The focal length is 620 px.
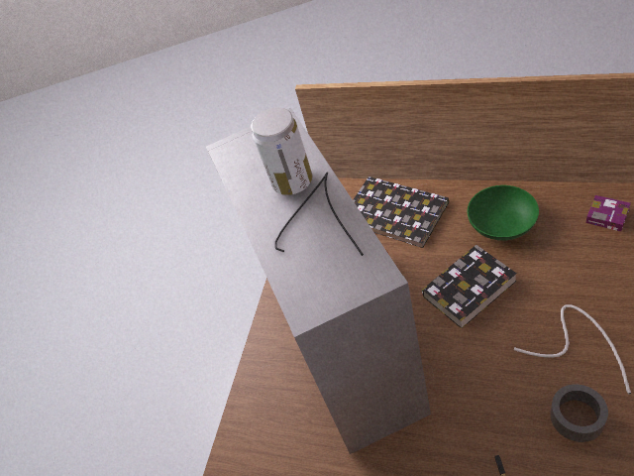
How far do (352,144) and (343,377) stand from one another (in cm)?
105.8

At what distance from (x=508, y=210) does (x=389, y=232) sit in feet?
1.04

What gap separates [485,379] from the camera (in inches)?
55.32

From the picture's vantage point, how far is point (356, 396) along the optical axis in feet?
3.89

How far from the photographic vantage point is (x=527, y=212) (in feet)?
5.39

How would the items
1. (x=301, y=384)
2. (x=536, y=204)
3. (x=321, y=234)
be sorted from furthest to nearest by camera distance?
(x=536, y=204), (x=301, y=384), (x=321, y=234)

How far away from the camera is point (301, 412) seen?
1.45m

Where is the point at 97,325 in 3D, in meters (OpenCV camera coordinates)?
(-0.896, 0.358, 2.518)

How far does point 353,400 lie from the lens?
1.19 meters

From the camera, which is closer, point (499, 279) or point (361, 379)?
point (361, 379)

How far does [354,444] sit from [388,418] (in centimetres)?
9.7

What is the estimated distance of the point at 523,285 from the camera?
1.53m

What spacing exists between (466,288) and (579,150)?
0.63 m

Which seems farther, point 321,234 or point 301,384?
point 301,384

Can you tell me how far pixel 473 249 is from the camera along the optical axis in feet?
5.20

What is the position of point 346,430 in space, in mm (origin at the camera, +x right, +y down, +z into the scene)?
(59, 392, 1273)

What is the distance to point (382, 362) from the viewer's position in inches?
44.68

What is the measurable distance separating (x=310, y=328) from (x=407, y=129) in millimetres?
1092

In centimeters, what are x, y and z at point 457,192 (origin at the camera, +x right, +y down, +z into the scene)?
(39.0, -12.6, 175.5)

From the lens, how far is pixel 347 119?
1.94m

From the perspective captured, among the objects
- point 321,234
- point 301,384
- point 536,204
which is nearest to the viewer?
point 321,234

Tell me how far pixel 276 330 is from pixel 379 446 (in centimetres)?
39.9

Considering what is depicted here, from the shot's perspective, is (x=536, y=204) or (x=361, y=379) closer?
(x=361, y=379)
